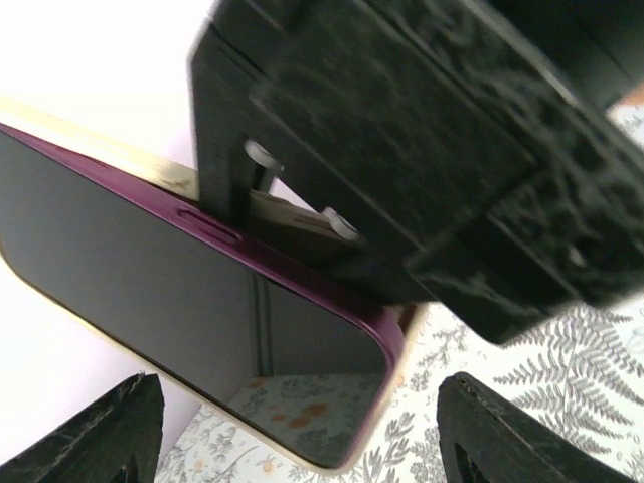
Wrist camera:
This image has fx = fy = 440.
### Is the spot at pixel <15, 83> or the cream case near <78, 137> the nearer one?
The cream case near <78, 137>

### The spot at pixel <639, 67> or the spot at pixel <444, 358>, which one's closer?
The spot at pixel <639, 67>

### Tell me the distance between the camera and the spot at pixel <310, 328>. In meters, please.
Roughly 0.092 meters

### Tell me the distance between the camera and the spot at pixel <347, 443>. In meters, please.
Roughly 0.114 meters

